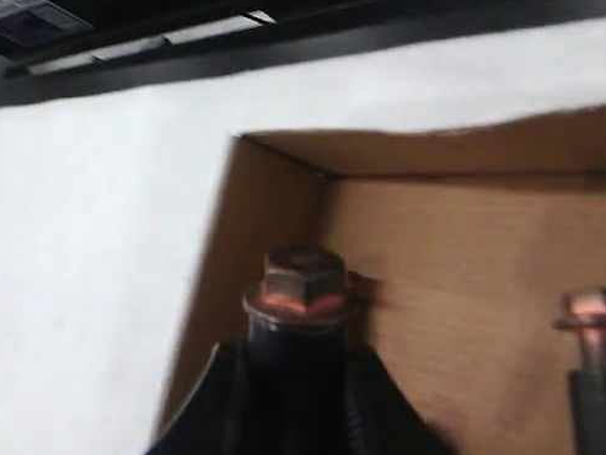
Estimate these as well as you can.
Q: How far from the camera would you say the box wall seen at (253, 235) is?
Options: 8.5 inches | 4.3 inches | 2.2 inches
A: 8.5 inches
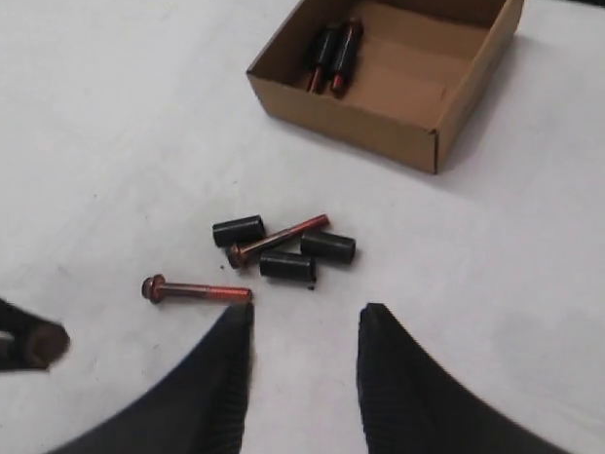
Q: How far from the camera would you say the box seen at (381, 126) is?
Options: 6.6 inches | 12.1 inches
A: 12.1 inches
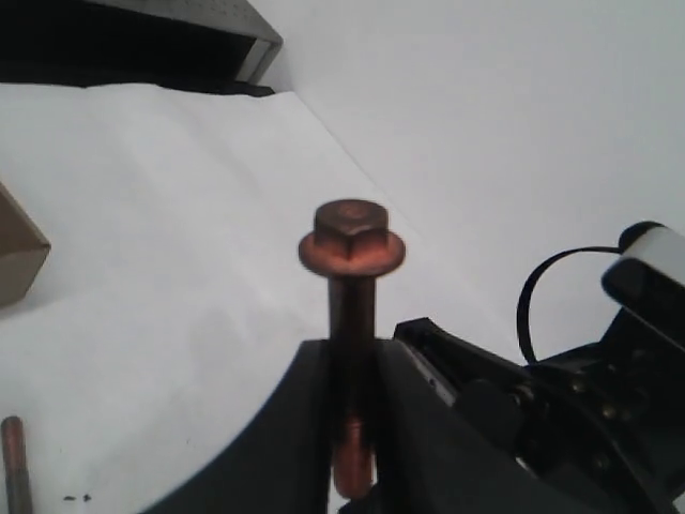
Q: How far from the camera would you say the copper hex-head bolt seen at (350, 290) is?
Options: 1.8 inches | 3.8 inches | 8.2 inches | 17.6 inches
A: 3.8 inches
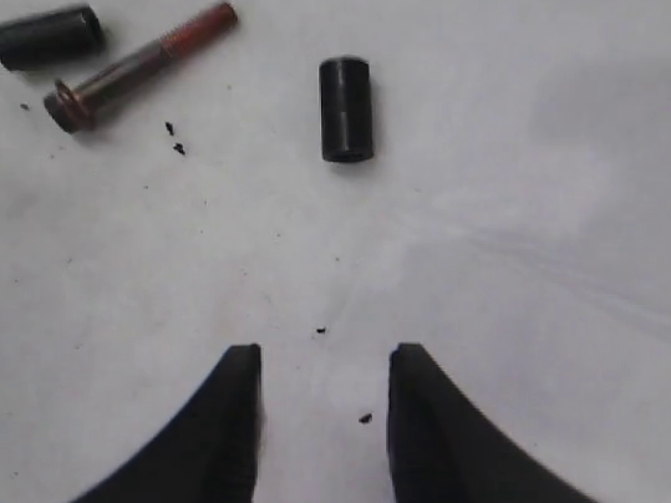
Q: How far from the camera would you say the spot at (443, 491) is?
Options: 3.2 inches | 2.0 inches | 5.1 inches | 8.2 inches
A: 3.2 inches
